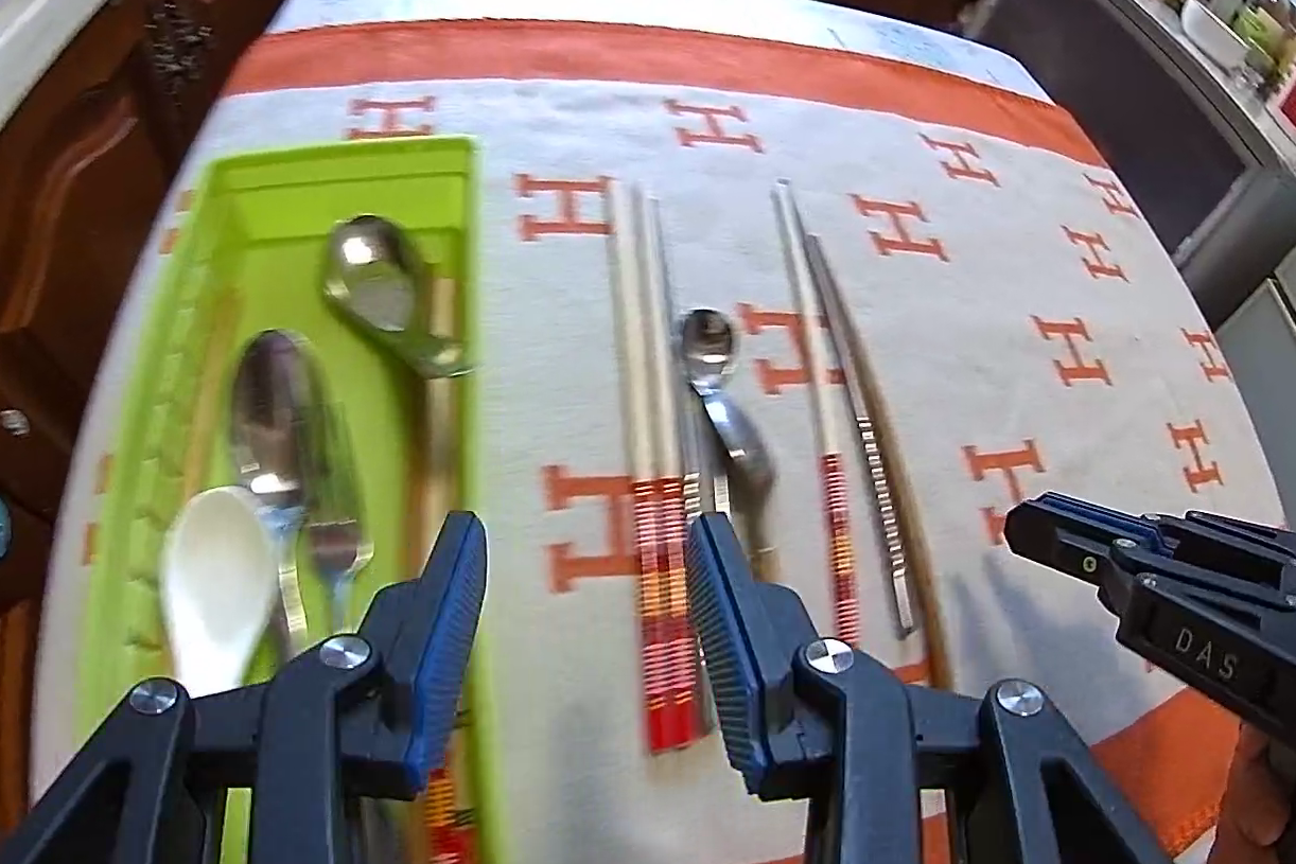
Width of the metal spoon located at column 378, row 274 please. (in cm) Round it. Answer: 3 cm
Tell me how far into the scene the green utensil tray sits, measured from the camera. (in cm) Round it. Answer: 26 cm
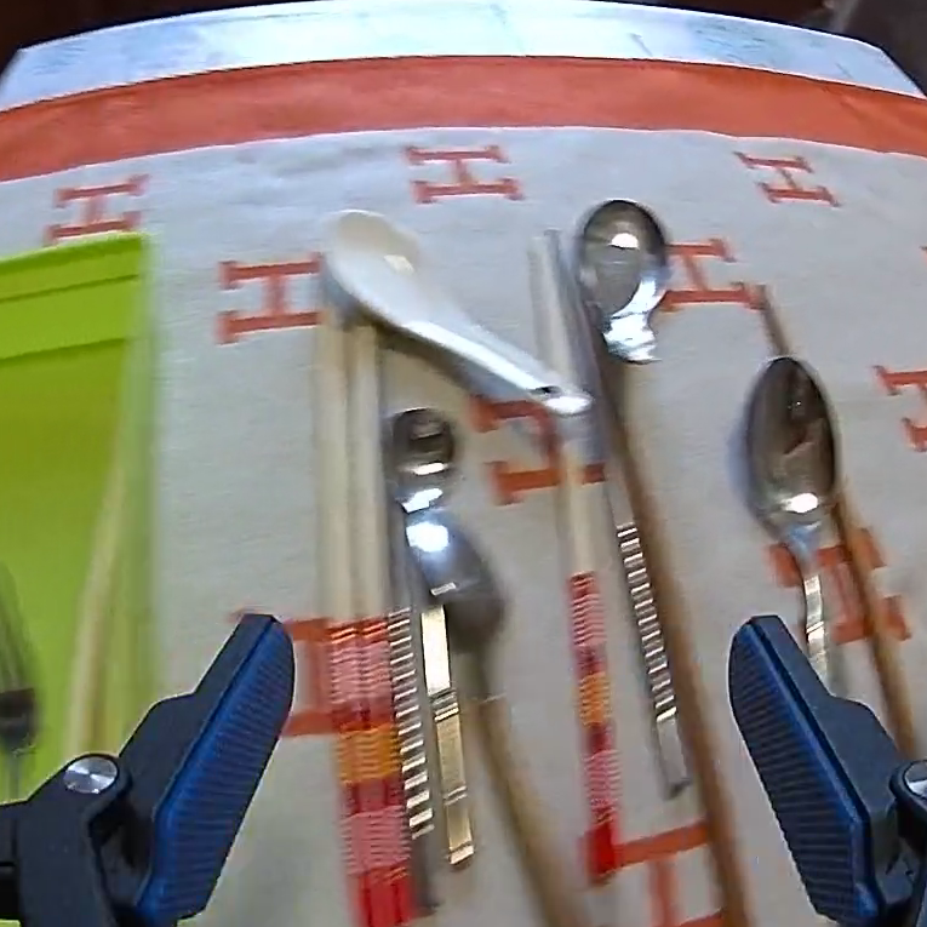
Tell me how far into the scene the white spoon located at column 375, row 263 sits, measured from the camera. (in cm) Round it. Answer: 28 cm
